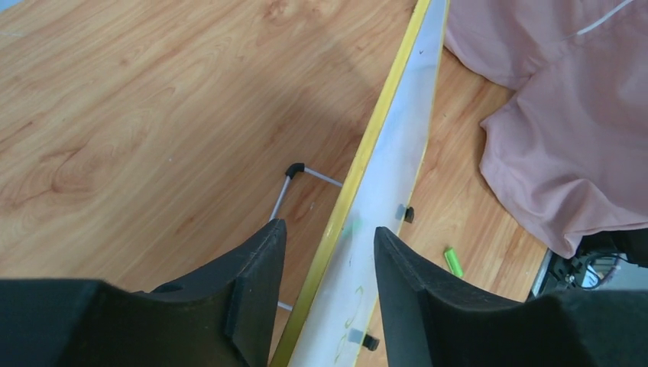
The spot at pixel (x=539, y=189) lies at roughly 51.3 centimeters from the camera.
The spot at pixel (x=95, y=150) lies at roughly 31.8 centimeters from the camera.
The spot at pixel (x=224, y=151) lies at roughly 36.6 centimeters from the camera.
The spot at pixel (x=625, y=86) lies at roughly 42.8 centimeters from the camera.
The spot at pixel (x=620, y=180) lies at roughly 48.0 centimeters from the camera.
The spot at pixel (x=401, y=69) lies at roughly 16.0 centimeters from the camera.
